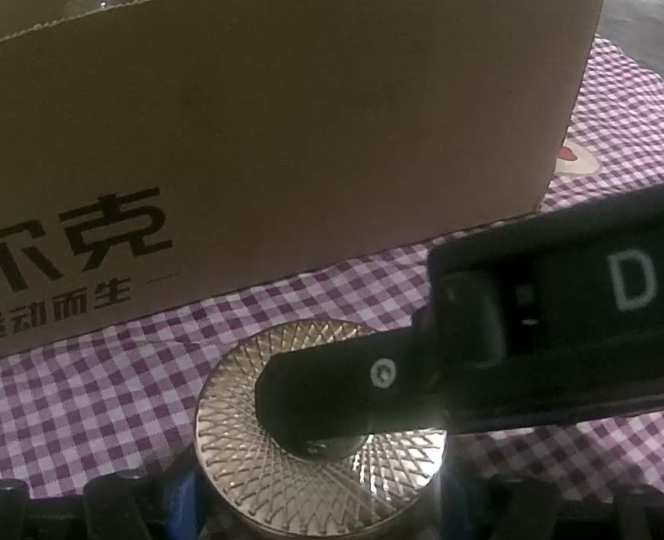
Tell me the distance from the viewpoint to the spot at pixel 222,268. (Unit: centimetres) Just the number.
20.4
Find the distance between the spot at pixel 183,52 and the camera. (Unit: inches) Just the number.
5.6
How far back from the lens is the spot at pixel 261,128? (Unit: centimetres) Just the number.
16.9
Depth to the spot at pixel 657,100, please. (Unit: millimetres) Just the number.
345
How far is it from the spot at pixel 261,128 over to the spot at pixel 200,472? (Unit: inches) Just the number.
3.9
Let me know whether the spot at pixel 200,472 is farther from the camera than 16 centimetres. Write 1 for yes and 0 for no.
0
